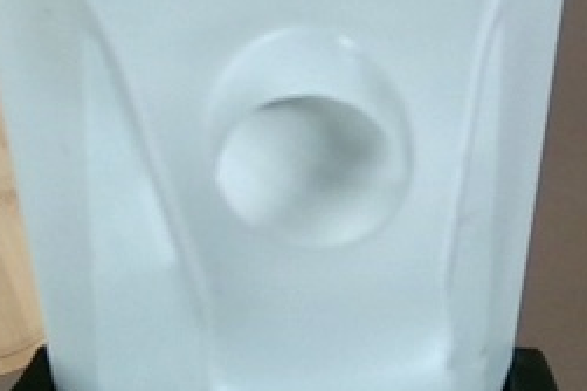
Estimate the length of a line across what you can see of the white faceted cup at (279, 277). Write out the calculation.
True size ≈ 7.2 cm
Edges: (36, 277), (520, 277)
Size in pixels = 520 - 36 = 484 px
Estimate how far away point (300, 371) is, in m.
0.119
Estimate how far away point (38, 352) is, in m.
0.150
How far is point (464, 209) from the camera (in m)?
0.119
